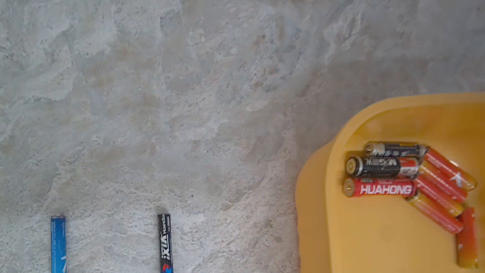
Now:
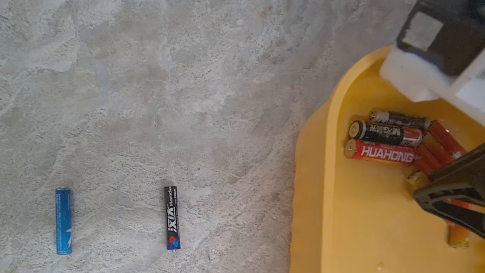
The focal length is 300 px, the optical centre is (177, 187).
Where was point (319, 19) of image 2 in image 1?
[312, 47]
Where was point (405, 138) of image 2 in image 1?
[402, 168]
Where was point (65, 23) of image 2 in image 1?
[61, 53]
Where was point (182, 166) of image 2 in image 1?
[176, 193]
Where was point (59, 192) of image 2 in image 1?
[54, 219]
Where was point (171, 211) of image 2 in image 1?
[164, 238]
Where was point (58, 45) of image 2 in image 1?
[54, 74]
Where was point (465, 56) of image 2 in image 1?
moved
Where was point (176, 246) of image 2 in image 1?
[169, 272]
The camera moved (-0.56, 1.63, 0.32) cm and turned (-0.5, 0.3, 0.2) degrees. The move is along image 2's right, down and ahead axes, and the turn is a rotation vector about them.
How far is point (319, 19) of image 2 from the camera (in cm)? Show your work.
Same point in image 1: (312, 47)
Lens distortion: small, but non-square pixels can throw off triangulation
Depth by eye ~ 23.2 cm
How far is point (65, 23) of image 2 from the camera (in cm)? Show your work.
Same point in image 1: (61, 53)
Lens distortion: small, but non-square pixels can throw off triangulation
Depth by eye ~ 21.9 cm
